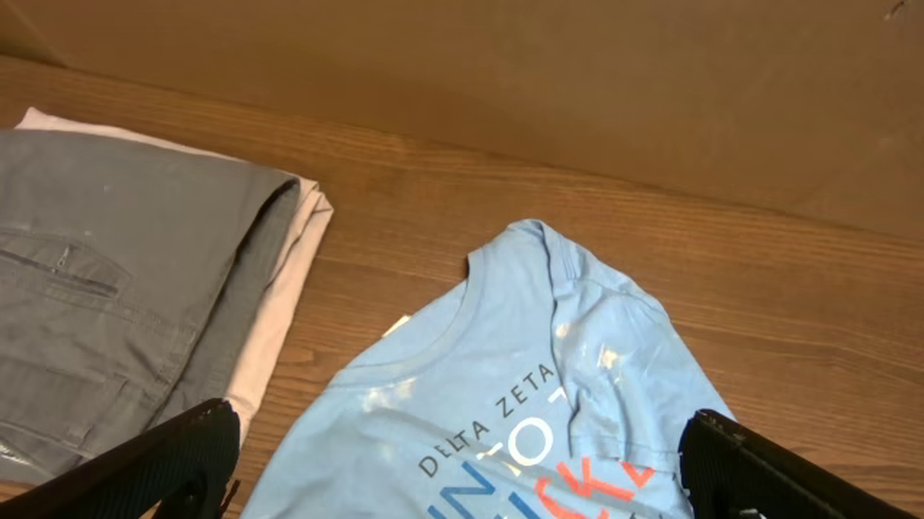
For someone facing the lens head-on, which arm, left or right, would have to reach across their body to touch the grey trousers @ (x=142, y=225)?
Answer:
Left.
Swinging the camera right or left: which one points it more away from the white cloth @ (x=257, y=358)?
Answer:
Right.
